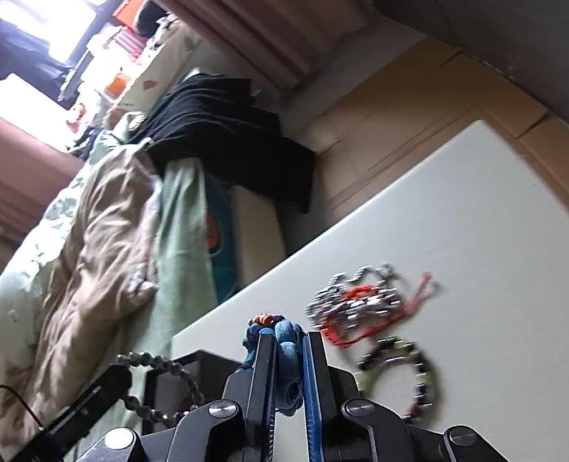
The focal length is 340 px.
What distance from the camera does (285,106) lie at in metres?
1.568

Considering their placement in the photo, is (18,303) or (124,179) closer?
(124,179)

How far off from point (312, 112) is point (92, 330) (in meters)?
1.171

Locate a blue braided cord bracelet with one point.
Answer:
(289,347)

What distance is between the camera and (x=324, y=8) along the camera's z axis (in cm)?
128.1

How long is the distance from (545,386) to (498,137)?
18.7 cm

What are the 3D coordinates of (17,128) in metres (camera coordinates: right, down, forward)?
(-1.525, -0.631, 1.409)

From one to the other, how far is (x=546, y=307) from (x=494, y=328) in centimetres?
3.6

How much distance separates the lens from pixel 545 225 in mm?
168

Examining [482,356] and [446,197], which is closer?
[482,356]

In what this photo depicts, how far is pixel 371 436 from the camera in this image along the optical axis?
0.206 ft

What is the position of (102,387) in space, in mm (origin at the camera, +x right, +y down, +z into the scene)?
(-105, 87, 156)

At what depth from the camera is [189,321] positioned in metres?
0.482

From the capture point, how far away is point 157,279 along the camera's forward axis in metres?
0.550

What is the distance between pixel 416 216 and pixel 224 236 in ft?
1.819

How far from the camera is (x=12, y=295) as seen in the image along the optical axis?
3.379 ft

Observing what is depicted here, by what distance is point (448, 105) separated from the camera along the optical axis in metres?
0.857

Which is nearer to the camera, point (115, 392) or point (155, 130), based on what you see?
point (115, 392)
